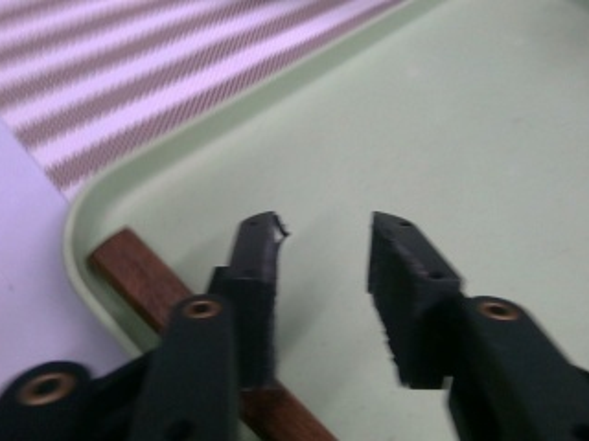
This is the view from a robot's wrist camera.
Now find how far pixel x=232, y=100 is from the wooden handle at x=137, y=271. 8.2cm
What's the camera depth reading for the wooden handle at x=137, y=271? 12.3cm
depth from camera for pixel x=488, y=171 19.2cm
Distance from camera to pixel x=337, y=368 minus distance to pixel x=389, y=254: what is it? 4.2cm
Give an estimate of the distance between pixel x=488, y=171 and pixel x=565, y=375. 15.5cm
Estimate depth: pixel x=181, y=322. 6.6cm
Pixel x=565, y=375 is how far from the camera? 5.4cm
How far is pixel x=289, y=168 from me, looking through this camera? 16.8cm
